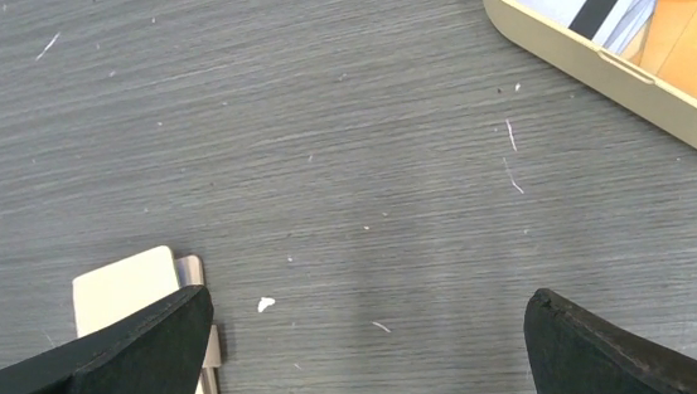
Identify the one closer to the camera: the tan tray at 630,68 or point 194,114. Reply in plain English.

Of the tan tray at 630,68 and point 194,114, the shallower in depth is the tan tray at 630,68.

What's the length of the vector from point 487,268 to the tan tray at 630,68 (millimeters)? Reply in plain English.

The estimated distance from the tan tray at 630,68 to point 487,268 is 105mm.

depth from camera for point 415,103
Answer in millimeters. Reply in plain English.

The range from the camera to point 415,103 is 286mm.

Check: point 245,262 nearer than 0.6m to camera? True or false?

True

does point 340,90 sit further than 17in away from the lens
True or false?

False

